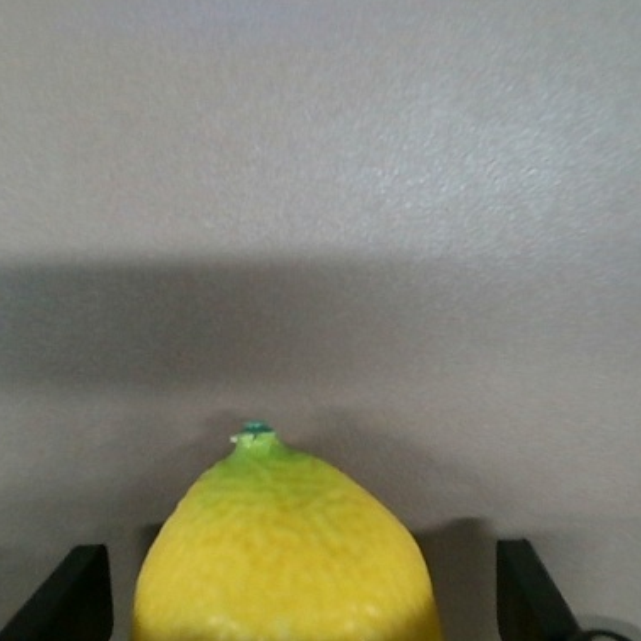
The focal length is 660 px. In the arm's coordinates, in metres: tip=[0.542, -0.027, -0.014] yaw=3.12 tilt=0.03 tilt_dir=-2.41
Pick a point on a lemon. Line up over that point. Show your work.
Lemon: pixel (287, 596)
Where the gripper would land: (304, 551)
Error right in the image ~ 0.000 m
Error up in the image ~ 0.018 m (measured parallel to the ground, though from here the point appears below the landing spot)
Image right, in the arm's axes = (cos(yaw), sin(yaw)) = (cos(3.12), sin(3.12)) = (-1.000, 0.022)
Image up, in the arm's axes = (-sin(yaw), cos(yaw)) = (-0.022, -1.000)
Move = error right * image right + error up * image up = 0.000 * (-1.000, 0.022) + 0.018 * (-0.022, -1.000) = (0.000, -0.018) m
New position = tip + move = (0.542, -0.027) + (0.000, -0.018) = (0.542, -0.045) m
Distance to move = sqrt(0.000**2 + (-0.018)**2) = 0.018 m
Lined up before the move (within 0.02 m)? 0.018 < 0.02, so yes
